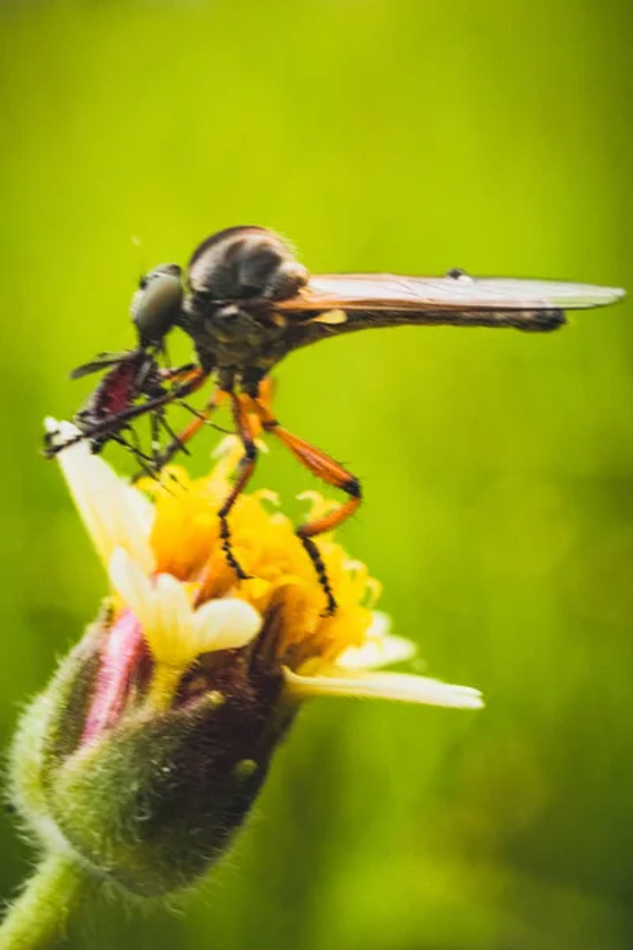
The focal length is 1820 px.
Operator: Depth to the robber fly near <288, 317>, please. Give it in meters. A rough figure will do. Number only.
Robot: 0.05
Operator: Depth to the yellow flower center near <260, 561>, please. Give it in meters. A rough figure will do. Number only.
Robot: 0.05
